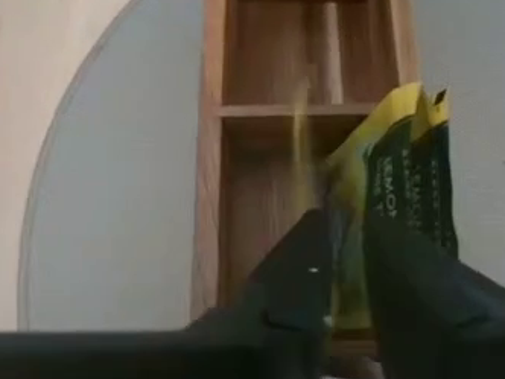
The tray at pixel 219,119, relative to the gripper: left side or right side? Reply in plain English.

Aligning the TCP with the tray at pixel 219,119 requires a shift to the left.

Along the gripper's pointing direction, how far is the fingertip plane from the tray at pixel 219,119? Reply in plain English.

In the gripper's forward direction, the gap from the tips to the tray at pixel 219,119 measures 7 cm.

